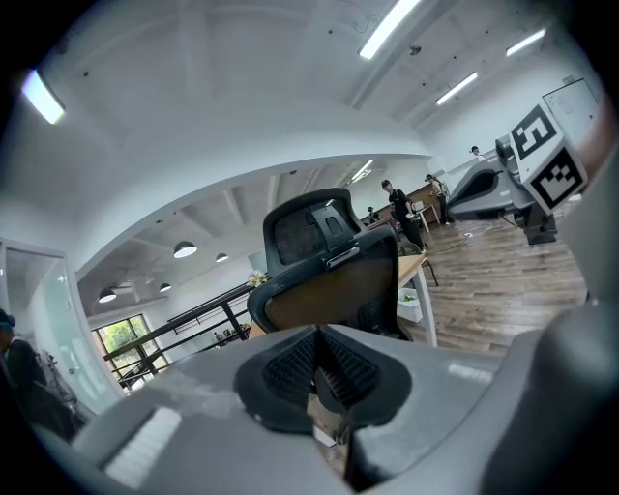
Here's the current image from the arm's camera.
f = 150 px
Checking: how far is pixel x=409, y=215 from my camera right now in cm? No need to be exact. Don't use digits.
Two hundred seventy-eight centimetres
